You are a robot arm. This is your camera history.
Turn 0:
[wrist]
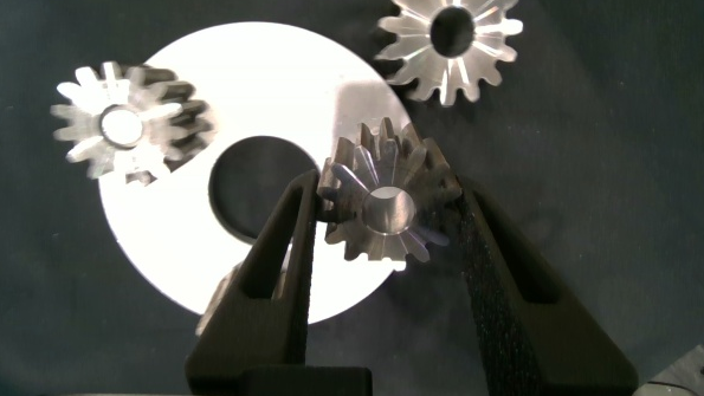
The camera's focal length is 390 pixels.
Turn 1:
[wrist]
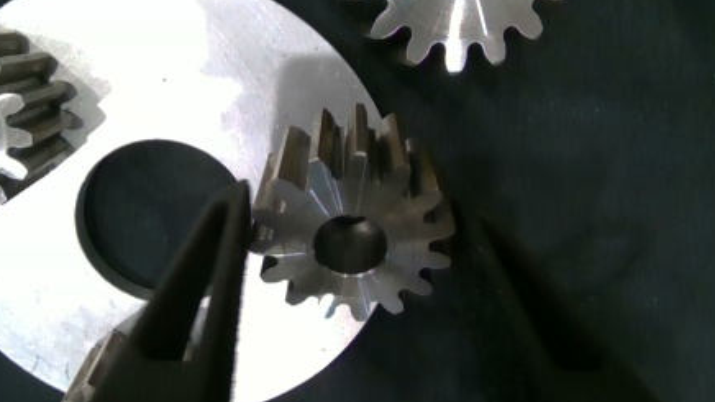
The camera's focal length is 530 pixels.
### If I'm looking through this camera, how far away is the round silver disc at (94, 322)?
about 15.6 cm

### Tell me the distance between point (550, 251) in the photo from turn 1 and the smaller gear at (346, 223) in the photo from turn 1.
about 9.1 cm

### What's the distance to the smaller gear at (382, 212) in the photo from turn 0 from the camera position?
about 11.0 cm

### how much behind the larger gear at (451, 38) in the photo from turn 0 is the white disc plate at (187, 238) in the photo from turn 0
about 2.7 cm

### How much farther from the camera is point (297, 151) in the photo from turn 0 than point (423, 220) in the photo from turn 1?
5.7 cm

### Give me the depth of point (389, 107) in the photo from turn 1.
about 15.5 cm

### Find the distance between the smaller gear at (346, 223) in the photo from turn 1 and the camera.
about 11.4 cm

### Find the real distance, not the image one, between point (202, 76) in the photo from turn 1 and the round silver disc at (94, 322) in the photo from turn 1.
about 8.3 cm

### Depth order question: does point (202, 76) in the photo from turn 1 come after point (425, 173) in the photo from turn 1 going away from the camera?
yes

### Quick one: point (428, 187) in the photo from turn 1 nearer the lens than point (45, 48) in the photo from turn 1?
yes

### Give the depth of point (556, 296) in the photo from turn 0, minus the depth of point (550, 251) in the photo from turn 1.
-10.0 cm

